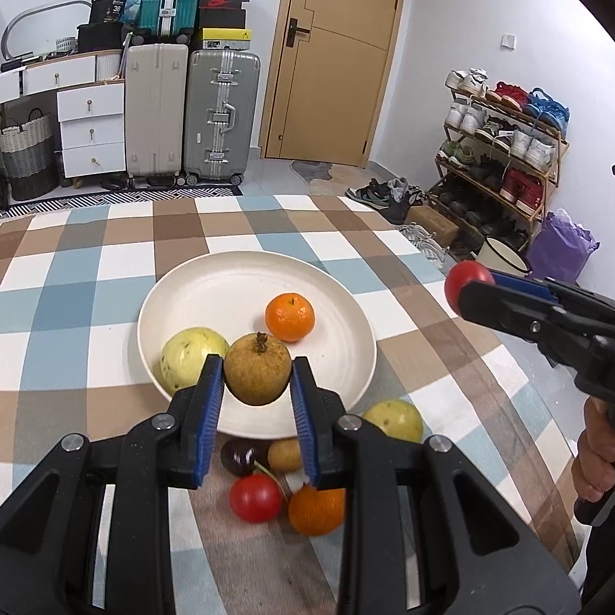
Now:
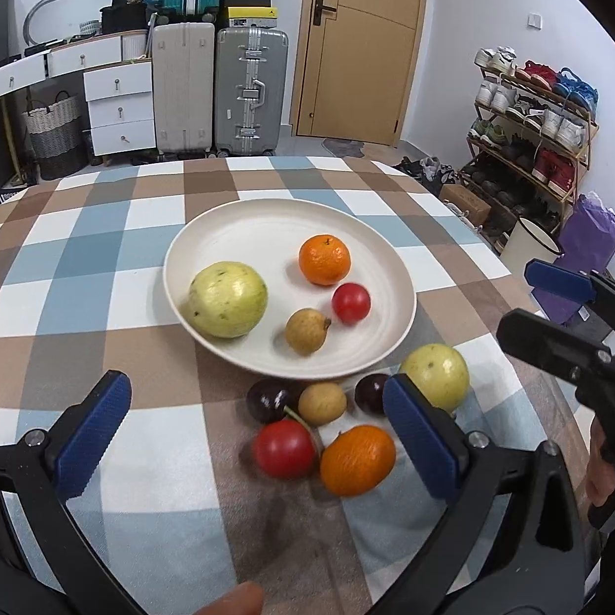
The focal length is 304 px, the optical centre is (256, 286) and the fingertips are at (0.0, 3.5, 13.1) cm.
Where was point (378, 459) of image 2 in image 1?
[337, 507]
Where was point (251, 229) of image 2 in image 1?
[220, 282]
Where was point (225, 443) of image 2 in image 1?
[204, 491]
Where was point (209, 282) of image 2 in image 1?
[177, 355]
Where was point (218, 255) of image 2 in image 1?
[187, 312]
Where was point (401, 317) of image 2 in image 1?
[362, 367]
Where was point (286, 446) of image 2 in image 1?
[257, 497]
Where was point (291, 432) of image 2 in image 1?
[261, 484]
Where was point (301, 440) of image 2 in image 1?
[270, 490]
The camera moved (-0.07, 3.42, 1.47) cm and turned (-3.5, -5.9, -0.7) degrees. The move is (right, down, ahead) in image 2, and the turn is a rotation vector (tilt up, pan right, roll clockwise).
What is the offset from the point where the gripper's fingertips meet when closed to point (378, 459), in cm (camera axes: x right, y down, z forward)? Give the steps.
Match in image 1: (337, 507)
Lens distortion: too large to triangulate
Estimated depth ≈ 12.6 cm
Right of the camera ≈ 6.1 cm
Down from the camera ≈ 8.7 cm
Offset = (right, down, depth) - fingertips = (6.1, 8.7, 12.6) - (0.0, 3.5, 13.1) = (6.1, 5.2, -0.5) cm
Is that point where the fingertips would close? no
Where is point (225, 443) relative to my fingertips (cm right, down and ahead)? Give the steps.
Match in image 1: (204, 491)
Lens distortion: too large to triangulate
Estimated depth ≈ 16.7 cm
Right of the camera ≈ -1.9 cm
Down from the camera ≈ 9.6 cm
Offset = (right, down, depth) - fingertips = (-1.9, 9.6, 16.7) - (0.0, 3.5, 13.1) = (-1.9, 6.1, 3.6) cm
Is that point where the fingertips would close? no
